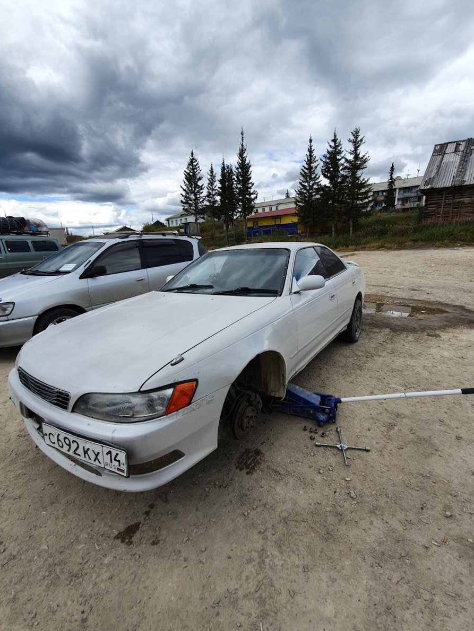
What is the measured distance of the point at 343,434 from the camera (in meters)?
2.42

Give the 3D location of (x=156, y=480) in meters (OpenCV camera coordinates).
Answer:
(-0.41, 0.85, 1.55)

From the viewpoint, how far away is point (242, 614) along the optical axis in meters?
1.33

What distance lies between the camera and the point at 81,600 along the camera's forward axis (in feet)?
4.66

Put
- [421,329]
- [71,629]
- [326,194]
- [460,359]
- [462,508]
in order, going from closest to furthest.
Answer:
1. [71,629]
2. [462,508]
3. [460,359]
4. [421,329]
5. [326,194]

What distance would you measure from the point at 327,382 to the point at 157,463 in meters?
2.13

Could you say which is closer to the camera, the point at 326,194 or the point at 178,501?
the point at 178,501

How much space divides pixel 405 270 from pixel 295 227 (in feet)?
107

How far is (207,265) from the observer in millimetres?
3303

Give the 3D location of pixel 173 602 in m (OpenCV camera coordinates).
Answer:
(-0.29, 1.32, 1.39)

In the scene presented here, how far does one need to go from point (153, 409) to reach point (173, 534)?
0.79m

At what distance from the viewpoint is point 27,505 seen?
1.93 meters

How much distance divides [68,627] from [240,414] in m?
1.31

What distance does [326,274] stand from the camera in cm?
353

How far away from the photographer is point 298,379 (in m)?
3.28

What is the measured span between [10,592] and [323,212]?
35172 millimetres

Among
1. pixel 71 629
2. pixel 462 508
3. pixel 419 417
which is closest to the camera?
pixel 71 629

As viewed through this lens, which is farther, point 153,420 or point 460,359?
point 460,359

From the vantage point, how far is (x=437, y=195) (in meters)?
22.1

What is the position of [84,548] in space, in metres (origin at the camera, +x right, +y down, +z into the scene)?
(-0.83, 1.27, 1.66)

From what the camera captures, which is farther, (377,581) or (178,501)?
(178,501)

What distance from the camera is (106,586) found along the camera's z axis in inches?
58.1

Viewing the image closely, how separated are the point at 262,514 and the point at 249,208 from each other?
4199 cm
